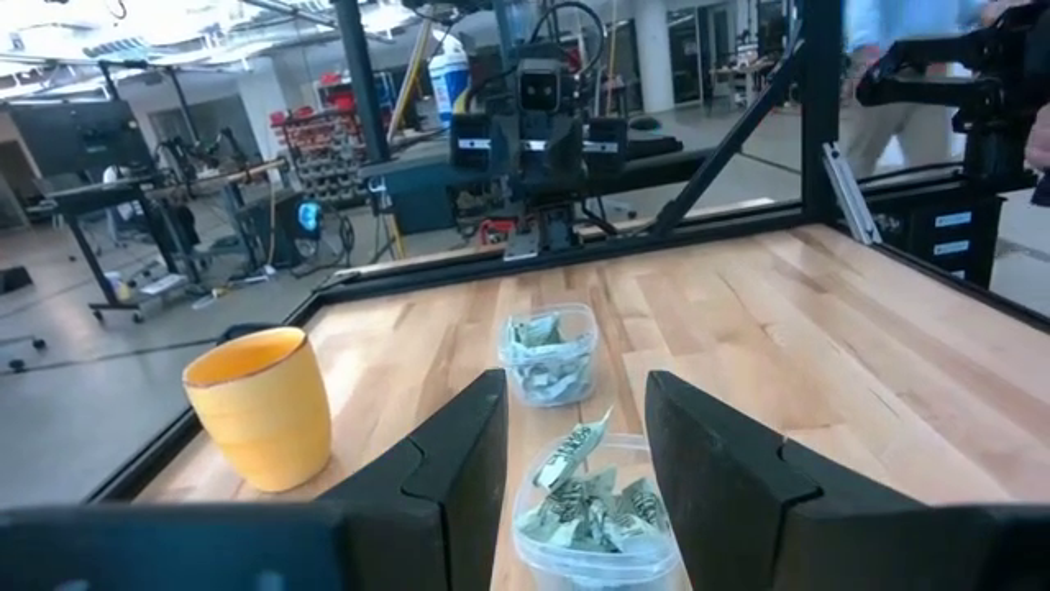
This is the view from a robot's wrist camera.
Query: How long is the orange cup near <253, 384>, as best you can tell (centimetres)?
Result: 10.5 centimetres
